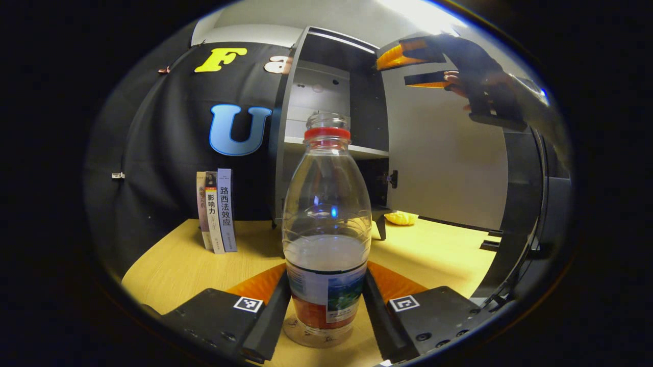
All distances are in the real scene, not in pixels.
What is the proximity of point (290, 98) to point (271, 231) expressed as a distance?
25.37 inches

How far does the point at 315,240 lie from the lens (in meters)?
0.090

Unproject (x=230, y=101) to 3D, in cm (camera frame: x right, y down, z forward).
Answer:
(-46.8, -48.2, 61.5)

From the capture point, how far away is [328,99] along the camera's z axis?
0.680m

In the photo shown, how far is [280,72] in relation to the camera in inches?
28.56

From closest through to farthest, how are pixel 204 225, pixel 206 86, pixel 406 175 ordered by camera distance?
1. pixel 204 225
2. pixel 406 175
3. pixel 206 86

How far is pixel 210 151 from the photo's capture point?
0.604 meters

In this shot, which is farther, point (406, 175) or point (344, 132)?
point (406, 175)

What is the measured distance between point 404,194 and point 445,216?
0.152 m

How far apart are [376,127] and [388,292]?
0.597m

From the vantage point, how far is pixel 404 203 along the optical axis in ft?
1.426

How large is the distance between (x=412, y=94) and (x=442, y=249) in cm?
57.8

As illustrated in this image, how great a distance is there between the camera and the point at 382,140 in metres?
0.526

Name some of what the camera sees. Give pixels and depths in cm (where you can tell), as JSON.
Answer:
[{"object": "bottle", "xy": [326, 230], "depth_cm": 9.1}, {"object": "tabletop", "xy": [173, 264]}]

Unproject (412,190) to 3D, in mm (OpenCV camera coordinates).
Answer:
(248, 14, 409)

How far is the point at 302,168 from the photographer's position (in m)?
0.104

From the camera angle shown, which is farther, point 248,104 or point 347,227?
point 248,104

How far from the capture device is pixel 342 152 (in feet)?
0.343
